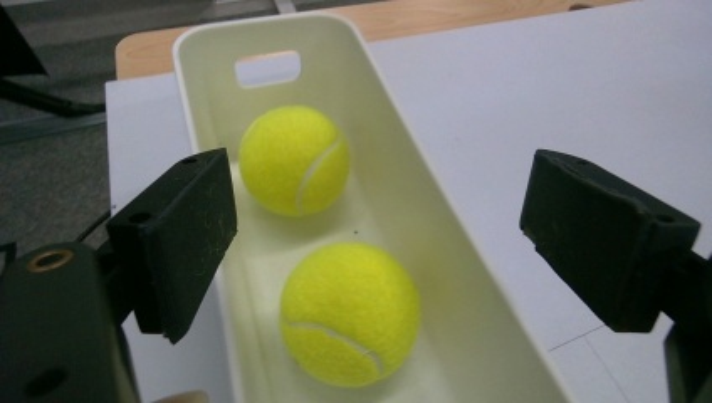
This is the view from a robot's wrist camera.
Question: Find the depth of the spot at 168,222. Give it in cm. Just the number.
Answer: 6.9

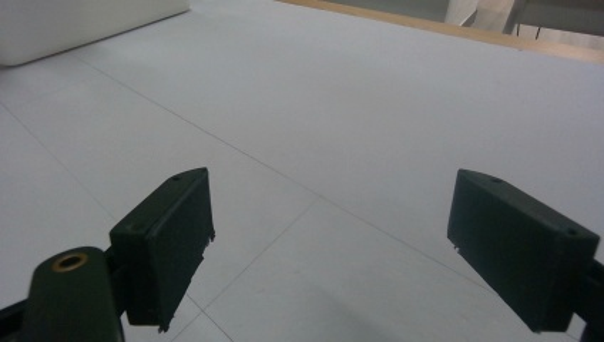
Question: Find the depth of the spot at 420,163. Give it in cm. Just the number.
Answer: 21.4

